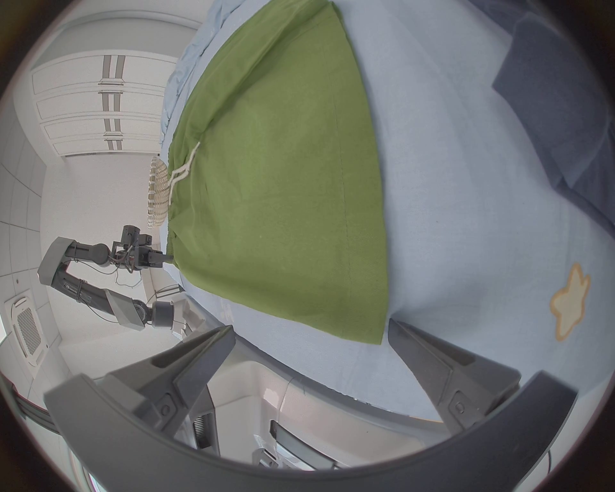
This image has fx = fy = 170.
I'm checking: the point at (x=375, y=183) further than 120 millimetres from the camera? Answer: No
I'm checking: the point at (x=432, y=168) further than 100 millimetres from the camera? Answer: No
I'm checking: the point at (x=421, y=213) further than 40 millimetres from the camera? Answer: Yes
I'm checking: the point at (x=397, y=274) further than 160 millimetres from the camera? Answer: No
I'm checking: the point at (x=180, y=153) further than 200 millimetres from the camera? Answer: Yes
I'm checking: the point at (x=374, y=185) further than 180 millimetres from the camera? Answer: No
